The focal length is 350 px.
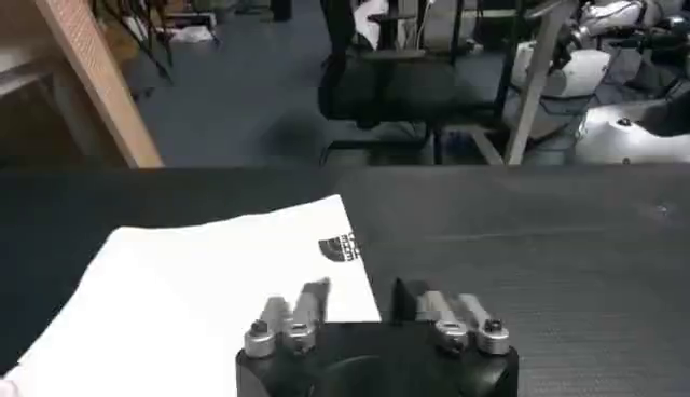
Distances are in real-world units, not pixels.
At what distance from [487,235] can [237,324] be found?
0.176 metres

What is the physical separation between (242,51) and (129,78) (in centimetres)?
106.8

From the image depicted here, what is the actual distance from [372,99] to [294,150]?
2.831ft

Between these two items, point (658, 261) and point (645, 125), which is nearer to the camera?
point (658, 261)

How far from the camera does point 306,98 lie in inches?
100.16

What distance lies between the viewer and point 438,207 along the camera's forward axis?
274 mm

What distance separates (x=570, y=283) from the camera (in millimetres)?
215

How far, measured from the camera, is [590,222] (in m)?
0.255

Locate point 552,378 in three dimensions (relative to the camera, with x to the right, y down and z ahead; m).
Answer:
(0.102, 0.087, 0.174)

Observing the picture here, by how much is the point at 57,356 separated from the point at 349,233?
0.606 ft

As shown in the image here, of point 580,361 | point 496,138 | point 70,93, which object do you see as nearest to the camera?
point 580,361

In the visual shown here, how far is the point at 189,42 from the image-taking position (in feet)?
12.396

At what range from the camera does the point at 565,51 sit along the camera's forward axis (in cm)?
144.7

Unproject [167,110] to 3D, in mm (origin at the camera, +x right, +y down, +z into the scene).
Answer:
(-1267, -651, 2453)

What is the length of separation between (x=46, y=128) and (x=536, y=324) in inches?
46.32

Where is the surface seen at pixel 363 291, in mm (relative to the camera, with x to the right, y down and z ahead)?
(10, 54, 216)

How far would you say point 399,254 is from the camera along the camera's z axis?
0.238 metres

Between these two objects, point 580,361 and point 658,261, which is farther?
point 658,261

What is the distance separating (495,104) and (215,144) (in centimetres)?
174.9

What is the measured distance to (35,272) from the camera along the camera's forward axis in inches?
9.43

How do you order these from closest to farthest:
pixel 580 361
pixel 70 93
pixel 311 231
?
pixel 580 361 < pixel 311 231 < pixel 70 93

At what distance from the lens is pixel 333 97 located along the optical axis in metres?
1.313

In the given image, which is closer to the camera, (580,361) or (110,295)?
(580,361)
